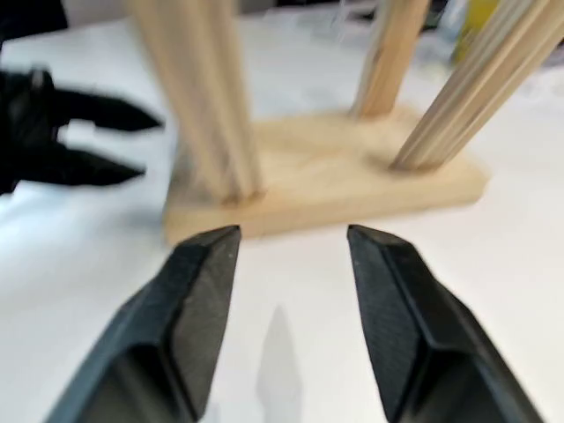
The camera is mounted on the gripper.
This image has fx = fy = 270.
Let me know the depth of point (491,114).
That's 18.5 cm.
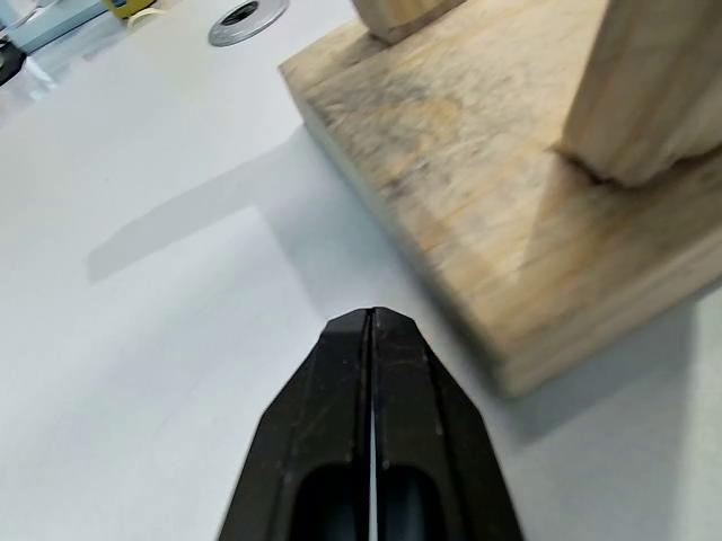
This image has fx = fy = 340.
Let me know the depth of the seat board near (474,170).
That's 9.0 cm.
